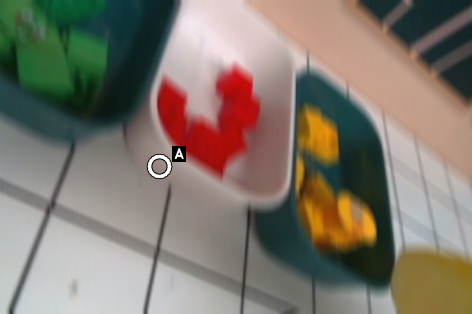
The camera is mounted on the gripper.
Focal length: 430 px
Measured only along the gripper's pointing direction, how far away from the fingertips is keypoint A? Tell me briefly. Something like 24.0cm.
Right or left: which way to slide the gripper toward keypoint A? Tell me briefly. Should be left.
